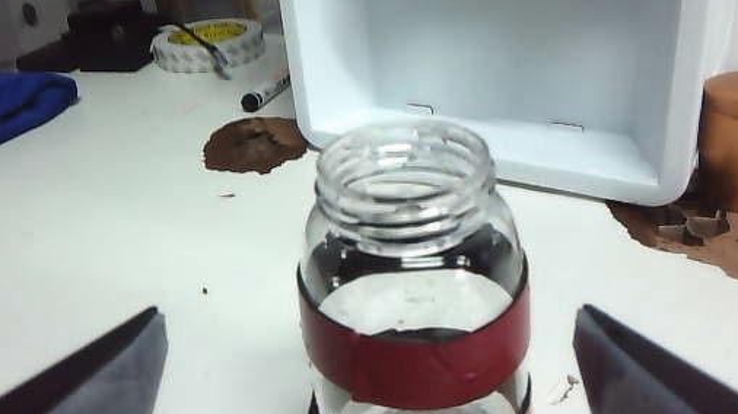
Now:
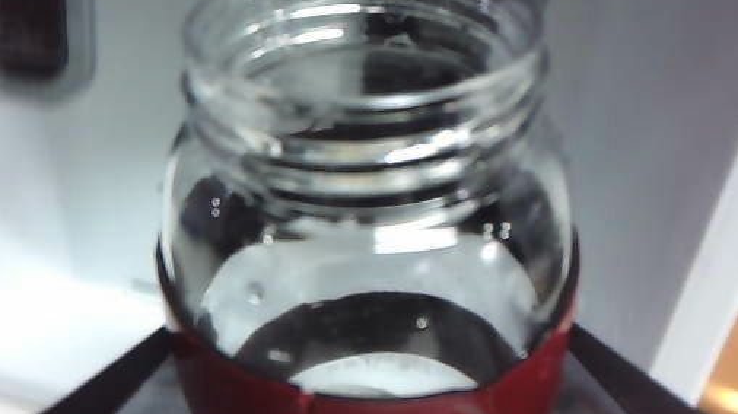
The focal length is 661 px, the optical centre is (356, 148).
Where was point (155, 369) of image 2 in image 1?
on the gripper
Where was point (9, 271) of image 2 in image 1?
[347, 103]
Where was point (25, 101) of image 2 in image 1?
out of view
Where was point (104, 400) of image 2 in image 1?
on the gripper
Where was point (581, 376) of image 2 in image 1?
on the gripper
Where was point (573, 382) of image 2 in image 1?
on the gripper
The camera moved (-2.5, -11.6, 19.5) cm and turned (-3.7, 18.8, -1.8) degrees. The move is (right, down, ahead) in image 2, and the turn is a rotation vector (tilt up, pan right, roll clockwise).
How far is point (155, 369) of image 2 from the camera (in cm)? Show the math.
In image 1: it moves with the camera, so can't triangulate
Estimated depth ~ 9.2 cm
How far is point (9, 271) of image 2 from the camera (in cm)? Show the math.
In image 1: (347, 103)
Lens distortion: small
Without the rotation = (347, 103) rotated by (3.7, -18.8, 1.8) degrees = (122, 52)
Shift in y = 52 - 271 = -219 px
Pixels from centre = 52 - 148 = -96 px
Depth = (focal length * move down - pixels from centre * move ahead) / shift = (661 * (-11.6) - (-96) * 19.5) / (-219) = (-7667.6 - (-1872)) / (-219) = -5795.6 / (-219) = 26.5 cm
